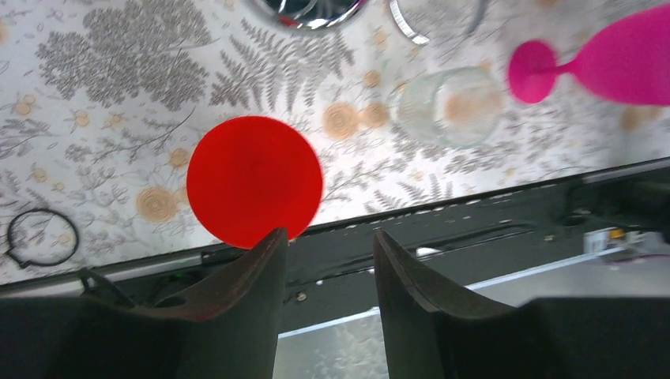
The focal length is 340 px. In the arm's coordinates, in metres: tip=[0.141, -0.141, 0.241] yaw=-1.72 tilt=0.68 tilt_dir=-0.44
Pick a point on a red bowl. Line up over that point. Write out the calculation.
Red bowl: pixel (254, 178)
Going straight down, the gripper lands at: (308, 197)
Gap right in the picture ≈ -0.033 m
Gap up in the picture ≈ 0.011 m
Picture right, in the arm's axes = (cos(yaw), sin(yaw)) = (cos(-1.72), sin(-1.72)) = (-0.149, -0.989)
Picture up, in the arm's axes = (-sin(yaw), cos(yaw)) = (0.989, -0.149)
Move = gap right * picture right + gap up * picture up = -0.033 * (-0.149, -0.989) + 0.011 * (0.989, -0.149) = (0.016, 0.031) m
New position = tip + move = (0.141, -0.141) + (0.016, 0.031) = (0.157, -0.110) m
Length of the move = sqrt(0.016^2 + 0.031^2) = 0.035 m
Lined up already (within 0.02 m)? 0.035 >= 0.02, so no
